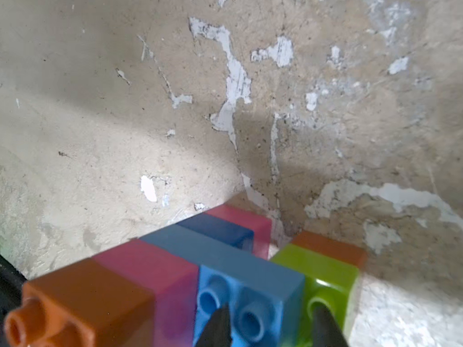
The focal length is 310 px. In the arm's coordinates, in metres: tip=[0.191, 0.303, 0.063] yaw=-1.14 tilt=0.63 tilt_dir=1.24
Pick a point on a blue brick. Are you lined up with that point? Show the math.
Blue brick: pixel (243, 281)
Spot straight below the gripper: (269, 325)
Offset right in the picture ≈ -0.009 m
Offset up in the picture ≈ 0.011 m
Picture right, in the arm's axes = (cos(yaw), sin(yaw)) = (cos(-1.14), sin(-1.14)) = (0.418, -0.909)
Picture up, in the arm's axes = (-sin(yaw), cos(yaw)) = (0.909, 0.418)
Move = offset right × picture right + offset up × picture up = -0.009 × (0.418, -0.909) + 0.011 × (0.909, 0.418) = (0.006, 0.013) m
Goal = tip + move = (0.191, 0.303) + (0.006, 0.013) = (0.197, 0.316) m
Length of the move = √(0.006² + 0.013²) = 0.014 m
Lined up (within 0.02 m)? 0.014 < 0.02, so yes
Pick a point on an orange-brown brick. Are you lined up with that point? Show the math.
Orange-brown brick: pixel (84, 317)
Spot straight below the gripper: (269, 325)
Offset right in the picture ≈ -0.032 m
Offset up in the picture ≈ 0.012 m
Picture right, in the arm's axes = (cos(yaw), sin(yaw)) = (cos(-1.14), sin(-1.14)) = (0.418, -0.909)
Picture up, in the arm's axes = (-sin(yaw), cos(yaw)) = (0.909, 0.418)
Move = offset right × picture right + offset up × picture up = -0.032 × (0.418, -0.909) + 0.012 × (0.909, 0.418) = (-0.002, 0.034) m
Goal = tip + move = (0.191, 0.303) + (-0.002, 0.034) = (0.189, 0.337) m
Length of the move = √((-0.002)² + 0.034²) = 0.034 m
Lined up (within 0.02 m)? 0.034 ≥ 0.02, so no
